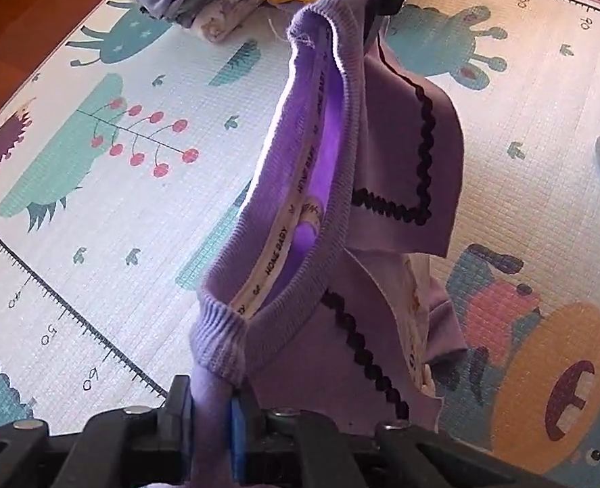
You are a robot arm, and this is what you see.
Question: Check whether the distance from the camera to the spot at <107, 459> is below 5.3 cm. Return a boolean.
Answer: false

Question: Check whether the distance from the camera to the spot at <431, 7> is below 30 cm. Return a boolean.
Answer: false

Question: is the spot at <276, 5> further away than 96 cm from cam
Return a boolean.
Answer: false

